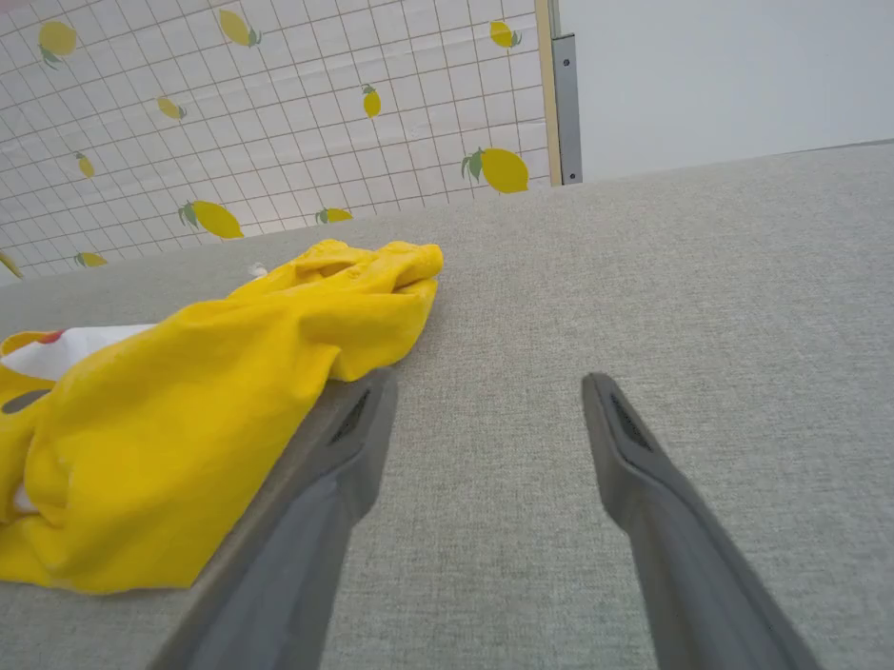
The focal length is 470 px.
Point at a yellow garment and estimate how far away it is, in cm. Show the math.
Location: (140, 453)
Opposite edges: (121, 340), (204, 564)
Span in the image = sqrt((204 - 121)**2 + (564 - 340)**2) = 239 px
True span ~ 8.2 cm
Distance = focal length * true span / span in the image = 470 * 8.2 / 239 = 16.1 cm
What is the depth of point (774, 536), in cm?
13.3
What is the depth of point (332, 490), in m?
0.07
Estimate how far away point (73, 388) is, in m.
0.16
